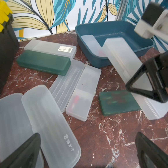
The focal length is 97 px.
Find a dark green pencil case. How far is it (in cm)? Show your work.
Pixel: (114, 101)
Opposite edges: (117, 90), (121, 113)
Span in pixels = sqrt((121 - 117)**2 + (113 - 90)**2) = 23 px
True span ~ 7.4 cm
Depth = focal length * true span / span in pixels = 97 * 7.4 / 23 = 31.2 cm
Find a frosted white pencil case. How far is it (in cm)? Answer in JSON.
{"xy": [121, 55], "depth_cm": 23.9}
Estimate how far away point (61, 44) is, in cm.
42.7
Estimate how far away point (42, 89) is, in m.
0.288
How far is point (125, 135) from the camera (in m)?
0.288
